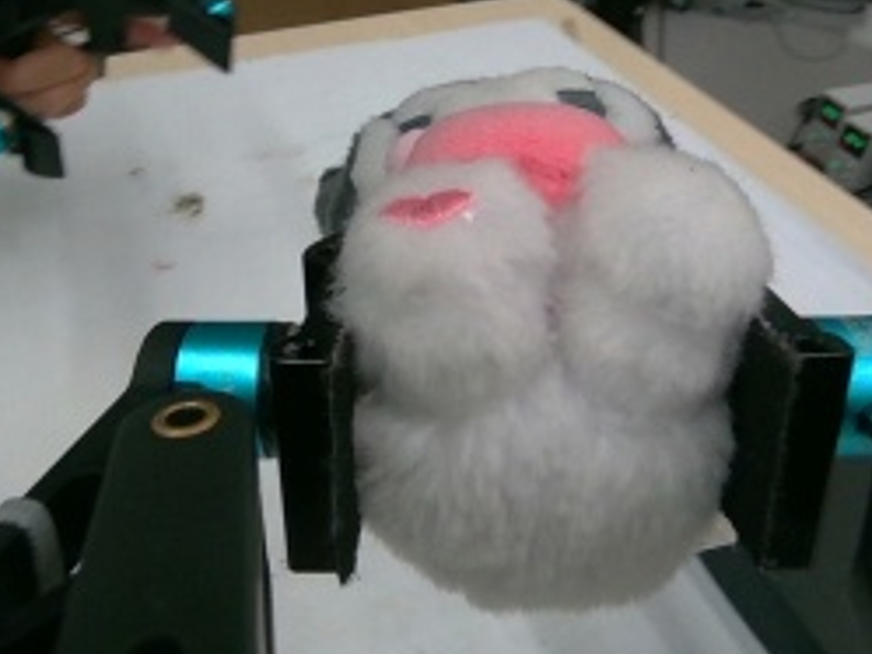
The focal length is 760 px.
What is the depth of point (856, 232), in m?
0.464
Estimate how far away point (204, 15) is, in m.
0.335
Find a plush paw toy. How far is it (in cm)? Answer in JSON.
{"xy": [555, 264], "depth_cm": 8.3}
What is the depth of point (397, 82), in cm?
57.4
